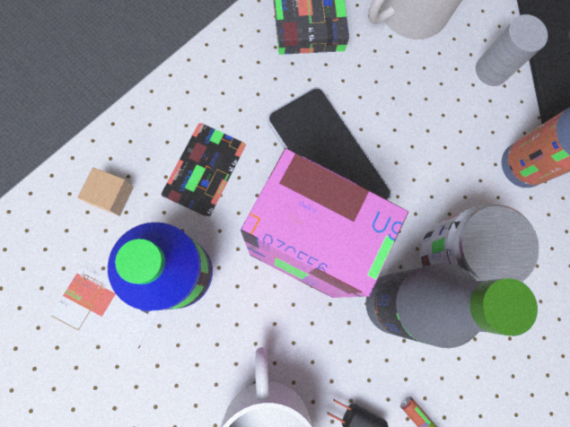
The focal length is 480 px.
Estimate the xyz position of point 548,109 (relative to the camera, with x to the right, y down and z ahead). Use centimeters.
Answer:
(28.7, -11.3, 50.3)

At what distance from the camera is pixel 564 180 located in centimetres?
50.2

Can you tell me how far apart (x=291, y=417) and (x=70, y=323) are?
22.4 centimetres

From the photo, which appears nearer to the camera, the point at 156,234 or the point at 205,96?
the point at 156,234

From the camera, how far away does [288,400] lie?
38.5cm

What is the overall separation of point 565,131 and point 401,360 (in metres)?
0.257

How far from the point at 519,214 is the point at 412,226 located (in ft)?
0.384

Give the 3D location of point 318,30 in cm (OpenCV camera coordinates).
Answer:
(3.4, -18.9, 49.0)

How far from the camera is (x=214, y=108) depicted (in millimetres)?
502

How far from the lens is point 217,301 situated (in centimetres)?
46.6

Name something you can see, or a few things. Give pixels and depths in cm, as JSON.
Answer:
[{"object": "mug", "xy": [275, 399], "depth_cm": 37.4}, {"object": "bottle", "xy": [449, 306], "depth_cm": 28.9}, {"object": "phone", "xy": [325, 139], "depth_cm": 49.1}]

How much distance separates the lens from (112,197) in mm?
449

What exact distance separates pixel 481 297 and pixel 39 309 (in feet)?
1.302

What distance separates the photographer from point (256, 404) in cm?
36.0

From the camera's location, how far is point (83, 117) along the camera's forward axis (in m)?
1.441

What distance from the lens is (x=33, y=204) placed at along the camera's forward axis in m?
0.477
